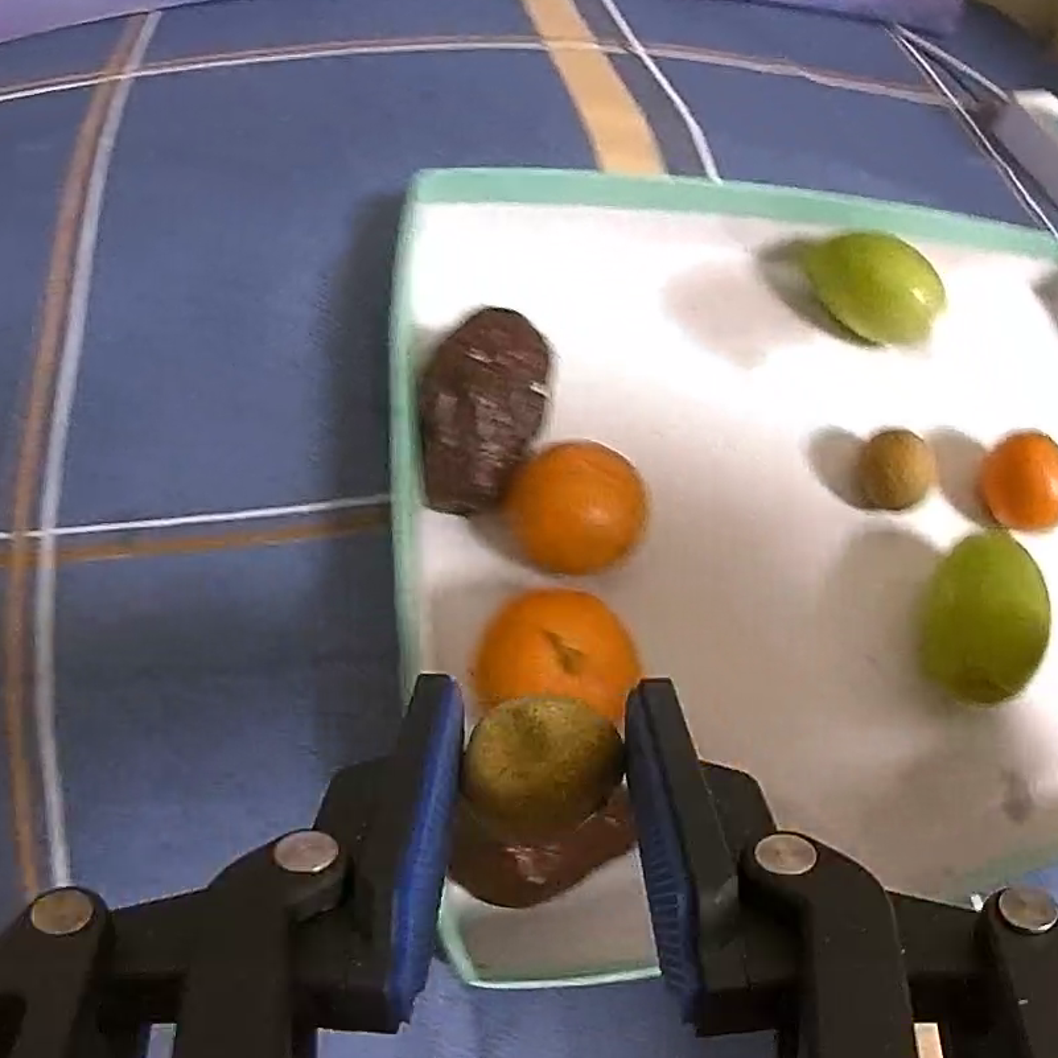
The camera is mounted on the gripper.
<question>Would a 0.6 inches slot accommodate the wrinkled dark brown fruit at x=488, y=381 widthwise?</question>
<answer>No</answer>
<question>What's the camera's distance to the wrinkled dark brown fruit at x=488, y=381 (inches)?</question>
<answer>8.2</answer>
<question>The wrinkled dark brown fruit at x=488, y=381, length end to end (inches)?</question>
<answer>2.2</answer>
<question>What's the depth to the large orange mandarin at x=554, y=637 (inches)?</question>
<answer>6.9</answer>
